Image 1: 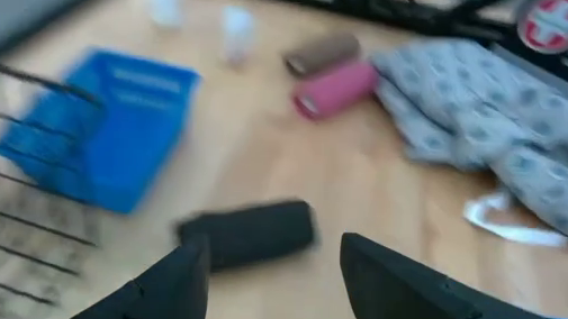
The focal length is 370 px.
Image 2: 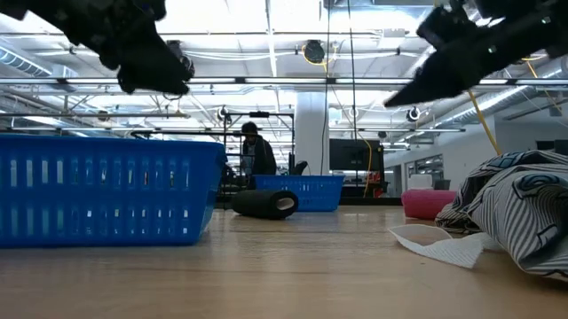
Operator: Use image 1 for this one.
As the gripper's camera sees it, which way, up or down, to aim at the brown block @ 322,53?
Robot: up
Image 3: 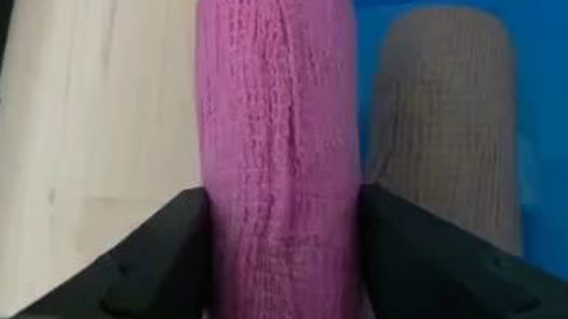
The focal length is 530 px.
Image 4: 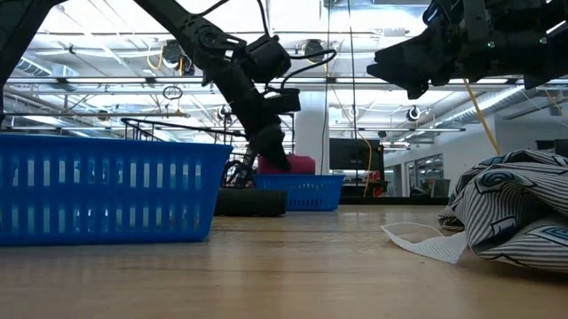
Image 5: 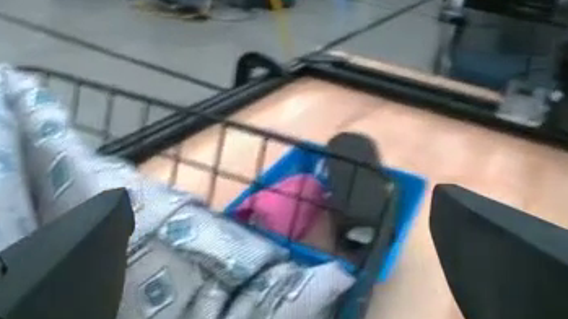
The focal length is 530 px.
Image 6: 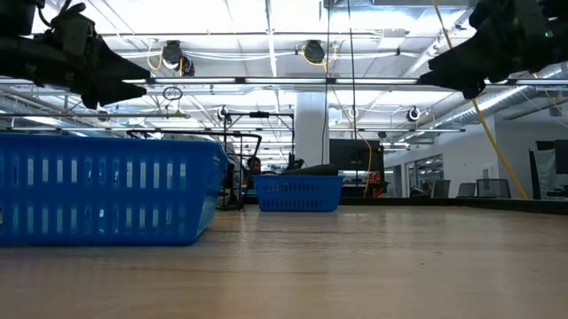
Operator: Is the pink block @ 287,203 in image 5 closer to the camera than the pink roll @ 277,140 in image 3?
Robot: No.
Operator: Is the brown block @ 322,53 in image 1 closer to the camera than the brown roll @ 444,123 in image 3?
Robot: No.
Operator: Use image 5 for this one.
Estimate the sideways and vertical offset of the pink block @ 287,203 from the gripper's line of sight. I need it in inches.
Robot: right: 1.0; down: 5.1
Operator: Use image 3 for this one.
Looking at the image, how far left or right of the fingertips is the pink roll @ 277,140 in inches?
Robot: left: 0.1
